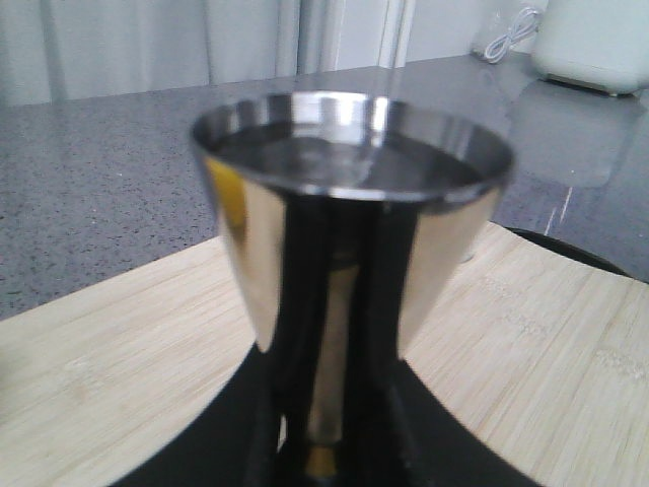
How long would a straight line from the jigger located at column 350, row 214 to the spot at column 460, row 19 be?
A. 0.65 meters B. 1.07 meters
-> B.
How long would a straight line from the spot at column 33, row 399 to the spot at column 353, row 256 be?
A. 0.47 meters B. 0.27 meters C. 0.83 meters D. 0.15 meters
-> D.
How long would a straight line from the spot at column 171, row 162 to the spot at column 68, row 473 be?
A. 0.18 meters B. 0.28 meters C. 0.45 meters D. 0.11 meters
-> B.
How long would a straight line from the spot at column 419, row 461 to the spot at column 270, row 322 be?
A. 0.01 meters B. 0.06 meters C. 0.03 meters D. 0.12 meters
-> C.
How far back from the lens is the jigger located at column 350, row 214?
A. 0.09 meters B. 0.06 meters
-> B.
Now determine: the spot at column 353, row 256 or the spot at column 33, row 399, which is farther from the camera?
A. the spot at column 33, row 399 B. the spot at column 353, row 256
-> A.
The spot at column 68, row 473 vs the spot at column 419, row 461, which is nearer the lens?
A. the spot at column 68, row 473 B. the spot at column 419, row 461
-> B.
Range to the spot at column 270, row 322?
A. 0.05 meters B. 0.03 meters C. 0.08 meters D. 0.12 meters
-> C.
